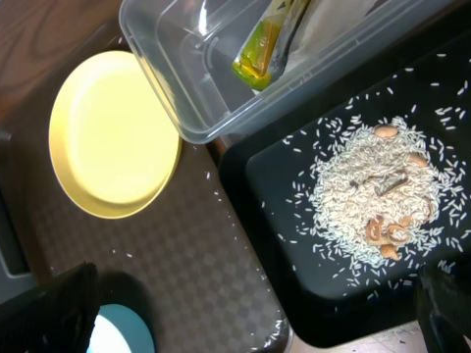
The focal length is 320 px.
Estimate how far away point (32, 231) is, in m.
0.424
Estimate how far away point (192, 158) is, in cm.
33.6
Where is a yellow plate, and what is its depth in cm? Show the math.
Location: (115, 140)
Edge pixels: (71, 74), (145, 205)
Span in the image = √((145 − 71)² + (205 − 74)²) = 150 px
Real span ≈ 18.1 cm
Depth = focal length × real span ÷ span in the image = 320 × 18.1 ÷ 150 = 38.6 cm
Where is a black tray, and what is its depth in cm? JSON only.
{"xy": [333, 318], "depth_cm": 28.6}
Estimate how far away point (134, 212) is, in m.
0.353
